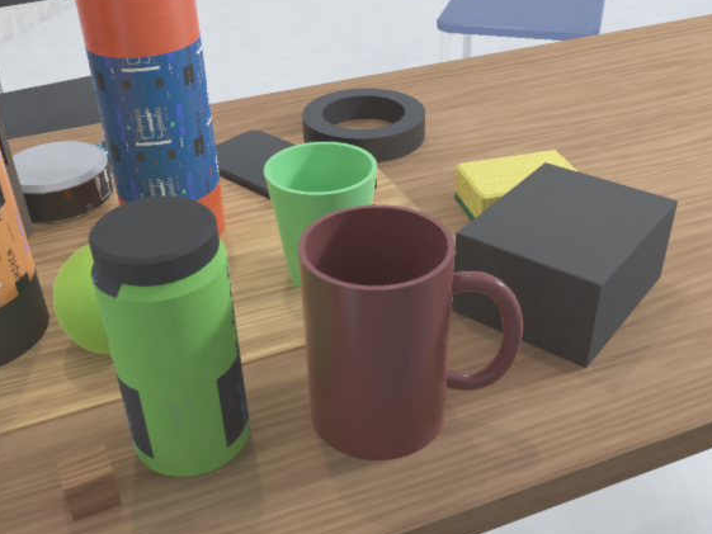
Compare pixel x=481, y=223 with pixel x=156, y=368: which one is closer to the camera?
Pixel x=156, y=368
what is distance between the jar at x=171, y=332 and pixel x=481, y=223
22.2cm
Do you think the cube at x=88, y=480 or pixel x=410, y=198 is closer to the camera?
The cube at x=88, y=480
What's the depth to the jar at x=171, y=332?
35.9cm
